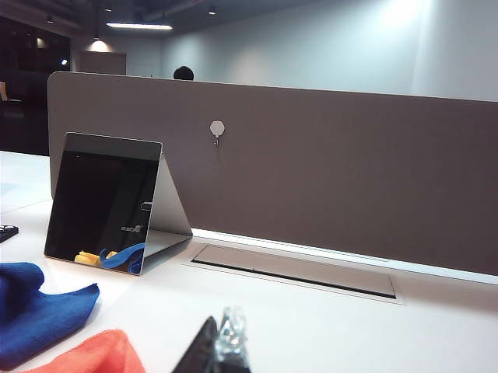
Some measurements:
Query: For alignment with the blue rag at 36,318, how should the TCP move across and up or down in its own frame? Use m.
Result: Move 0.263 m left and 0.288 m down.
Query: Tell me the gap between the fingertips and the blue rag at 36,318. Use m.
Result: My estimate: 0.447 m.
